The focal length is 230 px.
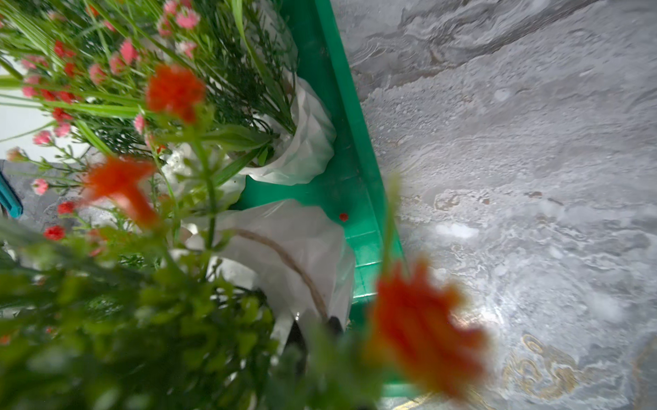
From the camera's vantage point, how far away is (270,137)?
17.5 cm

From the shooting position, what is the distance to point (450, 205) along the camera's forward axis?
216 mm

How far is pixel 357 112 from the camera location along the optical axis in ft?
0.57

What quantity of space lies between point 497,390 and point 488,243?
0.12 meters

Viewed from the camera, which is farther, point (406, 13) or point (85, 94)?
point (406, 13)

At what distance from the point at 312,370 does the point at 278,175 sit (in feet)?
0.46

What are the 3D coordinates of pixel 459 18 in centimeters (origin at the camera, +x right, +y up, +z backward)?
(11.7, 15.6, -21.1)

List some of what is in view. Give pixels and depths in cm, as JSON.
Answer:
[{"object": "green storage box", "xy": [354, 141], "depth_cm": 17.3}]

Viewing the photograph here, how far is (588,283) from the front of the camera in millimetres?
192

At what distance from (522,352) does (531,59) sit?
8.98 inches

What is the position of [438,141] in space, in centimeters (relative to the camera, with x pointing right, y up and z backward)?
(10.1, 5.4, -21.7)

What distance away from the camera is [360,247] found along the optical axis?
232 millimetres

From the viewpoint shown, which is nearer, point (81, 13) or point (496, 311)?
point (81, 13)

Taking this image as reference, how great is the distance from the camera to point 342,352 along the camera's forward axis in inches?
2.92

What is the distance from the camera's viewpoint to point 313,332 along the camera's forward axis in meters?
0.08

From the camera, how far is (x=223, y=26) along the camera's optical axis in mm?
115

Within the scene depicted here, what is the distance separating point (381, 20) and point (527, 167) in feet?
0.60

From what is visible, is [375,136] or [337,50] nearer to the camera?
[337,50]
